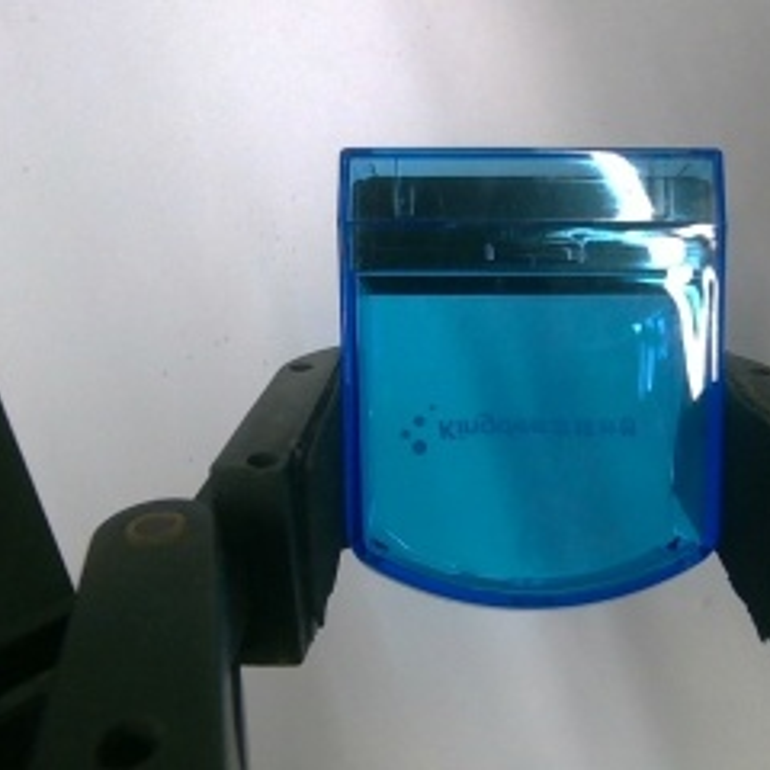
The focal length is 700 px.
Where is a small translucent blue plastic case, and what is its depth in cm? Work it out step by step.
Pixel: (530, 258)
Endpoints: (532, 152), (532, 604)
Apparent span = 604 - 152 = 452 px
True span: about 5.7 cm
Distance = focal length * true span / apparent span = 700 * 5.7 / 452 = 8.8 cm
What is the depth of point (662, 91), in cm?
16.4
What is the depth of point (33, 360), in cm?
17.6
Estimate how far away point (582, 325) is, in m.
0.088
